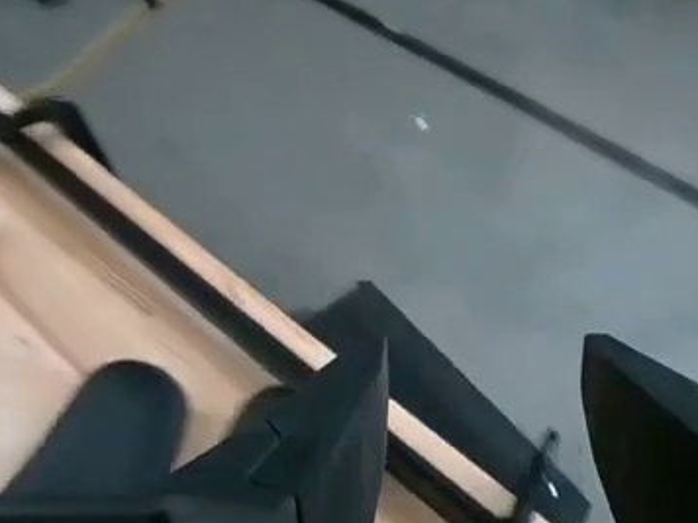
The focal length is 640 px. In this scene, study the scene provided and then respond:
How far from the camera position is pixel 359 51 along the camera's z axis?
220.8 centimetres

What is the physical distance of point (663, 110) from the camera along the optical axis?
1.96 meters

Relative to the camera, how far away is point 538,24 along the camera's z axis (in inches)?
89.22

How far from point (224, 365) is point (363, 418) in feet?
1.50

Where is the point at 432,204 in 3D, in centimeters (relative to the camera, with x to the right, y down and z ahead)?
(23.8, -15.9, 176.9)

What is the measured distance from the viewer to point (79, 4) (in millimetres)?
2434

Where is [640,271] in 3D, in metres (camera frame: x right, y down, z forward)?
(0.769, 0.026, 1.594)

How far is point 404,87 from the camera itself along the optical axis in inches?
81.98

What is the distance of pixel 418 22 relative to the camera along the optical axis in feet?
7.55

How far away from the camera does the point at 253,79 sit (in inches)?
84.23

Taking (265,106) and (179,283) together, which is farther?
(265,106)

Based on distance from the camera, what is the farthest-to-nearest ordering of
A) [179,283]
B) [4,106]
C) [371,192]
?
[371,192] > [4,106] > [179,283]

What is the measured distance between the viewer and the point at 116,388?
0.43 metres

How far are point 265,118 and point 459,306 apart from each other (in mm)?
896

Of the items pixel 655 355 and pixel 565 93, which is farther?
pixel 565 93

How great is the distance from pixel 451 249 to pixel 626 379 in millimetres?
1606

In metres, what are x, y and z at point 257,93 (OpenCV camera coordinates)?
(-0.286, -0.544, 2.097)

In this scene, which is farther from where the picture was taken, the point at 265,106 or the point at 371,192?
the point at 265,106

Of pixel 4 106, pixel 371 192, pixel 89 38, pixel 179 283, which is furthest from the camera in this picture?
pixel 89 38

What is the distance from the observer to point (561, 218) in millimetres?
1715

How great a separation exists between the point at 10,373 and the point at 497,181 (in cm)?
152.3

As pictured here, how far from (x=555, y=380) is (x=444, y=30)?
1407 millimetres

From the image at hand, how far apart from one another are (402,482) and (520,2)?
2.31 meters
